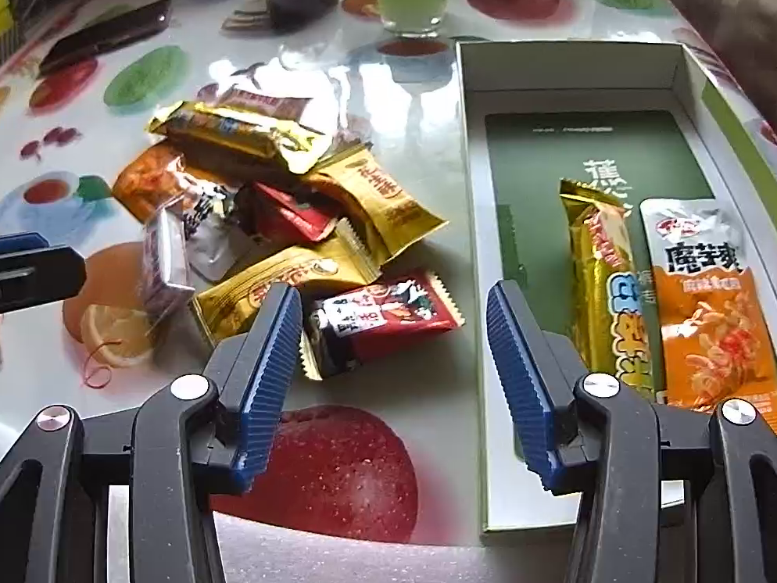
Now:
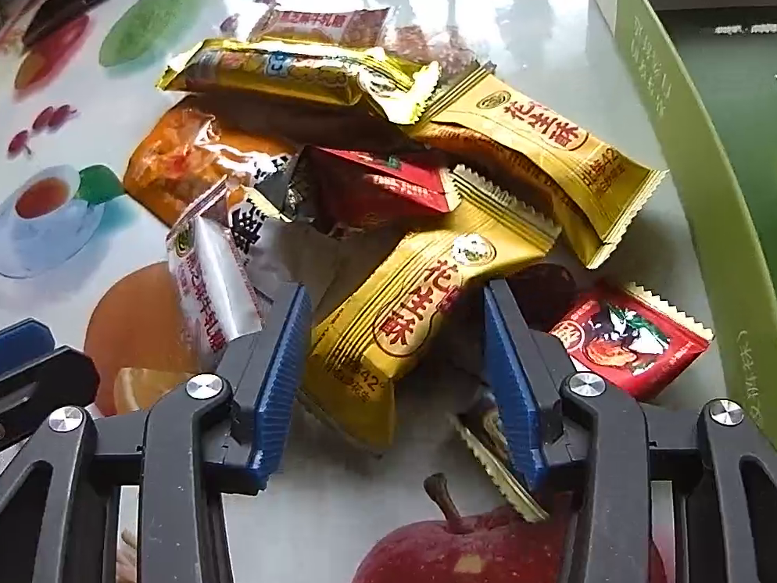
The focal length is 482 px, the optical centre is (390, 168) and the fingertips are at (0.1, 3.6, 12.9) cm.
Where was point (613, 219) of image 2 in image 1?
[403, 243]
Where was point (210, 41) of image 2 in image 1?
[187, 103]
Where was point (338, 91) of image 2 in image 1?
[263, 148]
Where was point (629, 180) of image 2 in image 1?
[423, 223]
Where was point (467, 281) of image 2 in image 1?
[310, 280]
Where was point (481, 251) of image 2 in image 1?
[328, 269]
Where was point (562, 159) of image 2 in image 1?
[377, 201]
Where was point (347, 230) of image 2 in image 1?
[263, 238]
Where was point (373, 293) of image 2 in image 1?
[255, 272]
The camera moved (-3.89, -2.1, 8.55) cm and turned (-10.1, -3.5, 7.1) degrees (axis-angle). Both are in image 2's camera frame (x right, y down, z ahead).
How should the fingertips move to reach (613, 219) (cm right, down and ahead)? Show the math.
Match in image 1: (403, 243)
Lens distortion: too large to triangulate
Depth ≈ 11.9 cm
Right of the camera ≈ 6.0 cm
Down from the camera ≈ 1.4 cm
Offset = (right, down, depth) - fingertips = (6.0, 1.4, 11.9) - (0.1, 3.6, 12.9) = (5.9, -2.2, -1.0) cm
Would the fingertips close on that exact spot? no
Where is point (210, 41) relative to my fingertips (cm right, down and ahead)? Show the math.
Match in image 1: (187, 103)
Lens distortion: too large to triangulate
Depth ≈ 20.3 cm
Right of the camera ≈ -8.2 cm
Down from the camera ≈ -5.8 cm
Offset = (right, down, depth) - fingertips = (-8.2, -5.8, 20.3) - (0.1, 3.6, 12.9) = (-8.3, -9.4, 7.4) cm
Would the fingertips close on that exact spot? no
